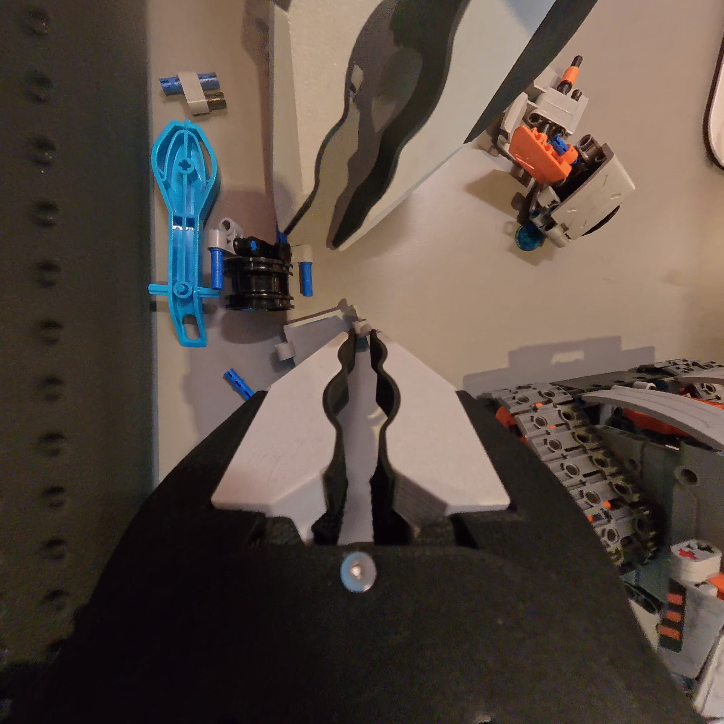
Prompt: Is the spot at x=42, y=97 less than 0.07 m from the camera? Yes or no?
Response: no

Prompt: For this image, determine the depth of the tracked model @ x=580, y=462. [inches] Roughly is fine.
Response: 5 in

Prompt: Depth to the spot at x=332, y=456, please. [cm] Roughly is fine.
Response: 7 cm

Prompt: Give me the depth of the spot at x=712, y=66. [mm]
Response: 206 mm

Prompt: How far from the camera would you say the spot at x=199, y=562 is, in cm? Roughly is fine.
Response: 5 cm

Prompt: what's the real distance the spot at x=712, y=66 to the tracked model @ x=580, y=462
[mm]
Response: 291 mm

